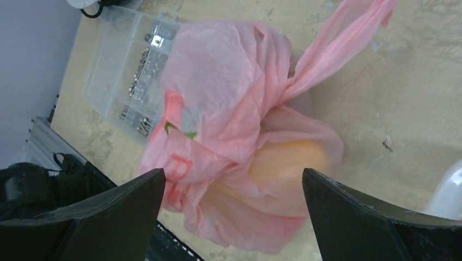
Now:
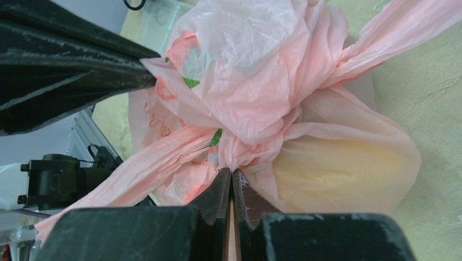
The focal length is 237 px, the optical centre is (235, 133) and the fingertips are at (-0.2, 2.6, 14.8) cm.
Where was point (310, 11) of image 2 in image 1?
[260, 48]
